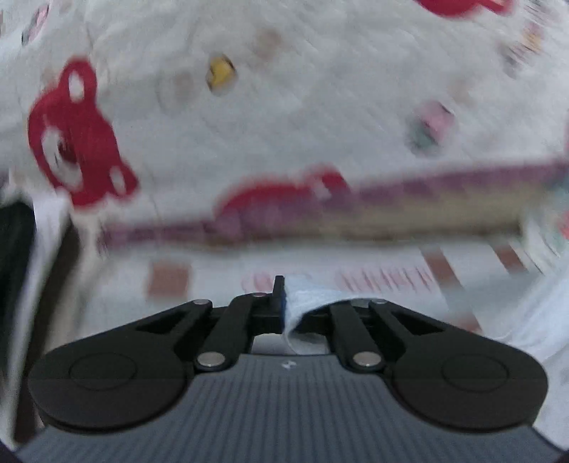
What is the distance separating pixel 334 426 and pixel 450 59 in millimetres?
415

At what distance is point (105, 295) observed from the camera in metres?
0.275

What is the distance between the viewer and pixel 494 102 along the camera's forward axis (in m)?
0.292

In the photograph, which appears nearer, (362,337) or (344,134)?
(362,337)

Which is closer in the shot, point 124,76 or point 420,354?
point 420,354

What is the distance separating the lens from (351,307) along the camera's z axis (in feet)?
0.304

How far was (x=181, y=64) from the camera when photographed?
289mm

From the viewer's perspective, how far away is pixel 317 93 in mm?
320

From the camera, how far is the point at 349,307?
9.2 cm

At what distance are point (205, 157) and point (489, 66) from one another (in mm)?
468

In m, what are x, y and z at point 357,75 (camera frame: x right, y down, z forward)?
(0.090, -0.190, 0.301)

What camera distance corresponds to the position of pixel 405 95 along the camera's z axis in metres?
0.313

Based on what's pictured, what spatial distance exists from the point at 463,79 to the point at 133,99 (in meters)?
0.487

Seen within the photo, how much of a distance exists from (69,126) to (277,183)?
39.1 cm

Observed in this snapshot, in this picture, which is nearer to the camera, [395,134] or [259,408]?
[259,408]

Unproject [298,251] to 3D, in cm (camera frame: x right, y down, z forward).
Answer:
(1.2, 3.8, 33.6)

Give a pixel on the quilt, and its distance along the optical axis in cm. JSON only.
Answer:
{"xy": [285, 118], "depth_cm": 34.3}

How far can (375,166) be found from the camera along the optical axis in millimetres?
380
